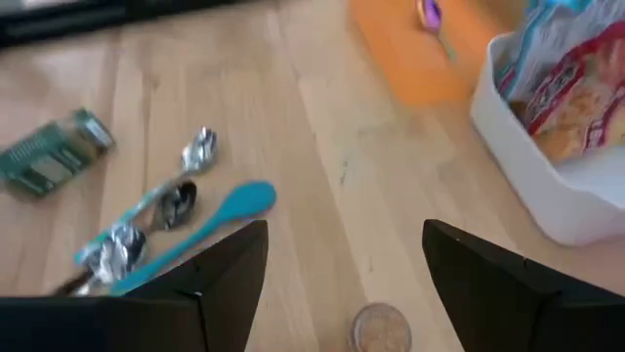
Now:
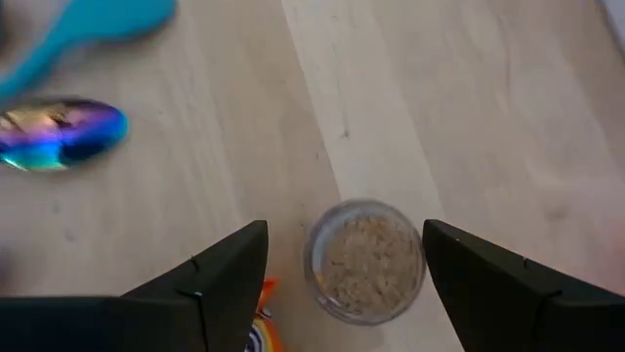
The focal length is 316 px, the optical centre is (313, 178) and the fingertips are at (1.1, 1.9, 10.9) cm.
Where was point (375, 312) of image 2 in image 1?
out of view
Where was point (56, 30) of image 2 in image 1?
[222, 208]
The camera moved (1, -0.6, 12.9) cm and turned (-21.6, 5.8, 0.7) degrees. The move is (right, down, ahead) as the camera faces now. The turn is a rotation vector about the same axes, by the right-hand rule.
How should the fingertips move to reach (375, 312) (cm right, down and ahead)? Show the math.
Match in image 1: out of view, so can't triangulate
Depth by eye ≈ 9.1 cm
Right of the camera = (x - centre x) · depth / focal length = (375 - 313) · 9.1 / 316 = 1.8 cm
Down from the camera = (y - centre y) · depth / focal length = (312 - 178) · 9.1 / 316 = 3.9 cm
From the fingertips = (right, down, depth) - fingertips = (1.8, 3.9, 9.1) - (1.1, 1.9, 10.9) = (0.7, 2.0, -1.8) cm
Would closing now pinch that exact spot? maybe
